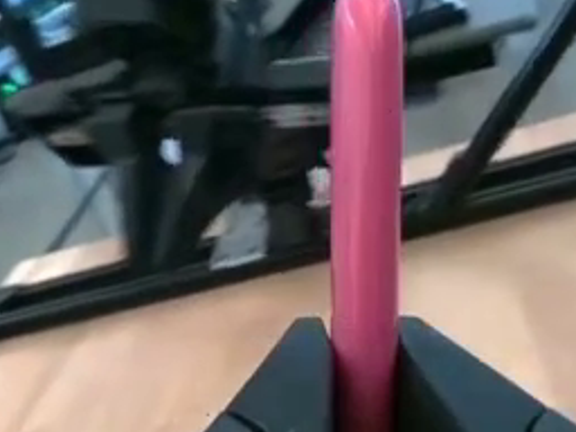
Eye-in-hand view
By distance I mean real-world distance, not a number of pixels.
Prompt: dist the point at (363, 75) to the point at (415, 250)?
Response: about 56.3 centimetres

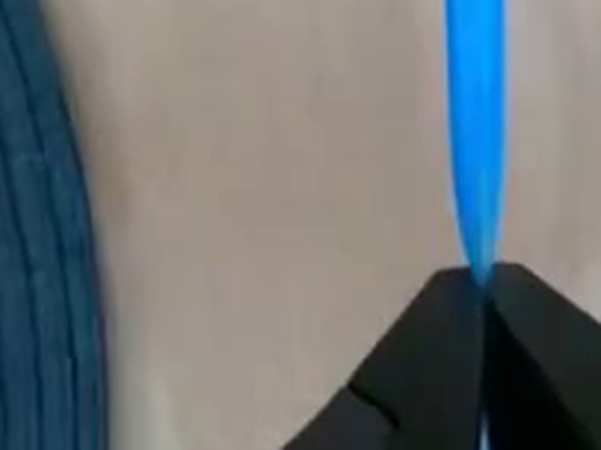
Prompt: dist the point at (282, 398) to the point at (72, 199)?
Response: about 3.9 centimetres

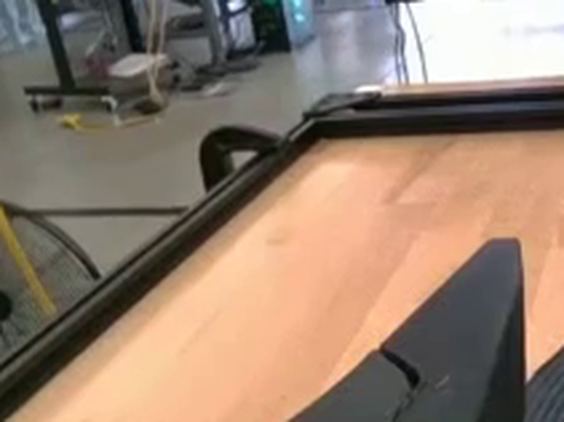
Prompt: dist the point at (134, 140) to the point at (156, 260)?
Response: about 362.3 centimetres

